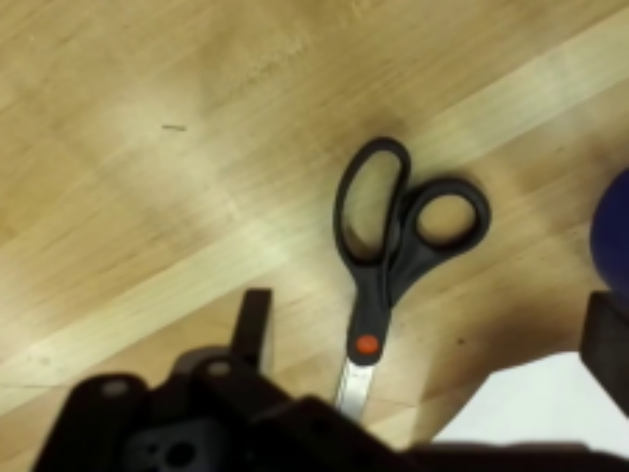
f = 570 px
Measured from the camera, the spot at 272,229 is 28.0 centimeters away.
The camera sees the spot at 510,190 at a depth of 26.1 centimeters.
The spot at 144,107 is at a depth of 26.7 centimeters.
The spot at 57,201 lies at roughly 28.6 centimeters from the camera.
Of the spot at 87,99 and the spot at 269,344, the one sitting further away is the spot at 87,99.
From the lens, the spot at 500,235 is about 26.9 centimeters away.
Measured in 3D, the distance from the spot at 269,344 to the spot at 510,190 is 16.5 centimeters.
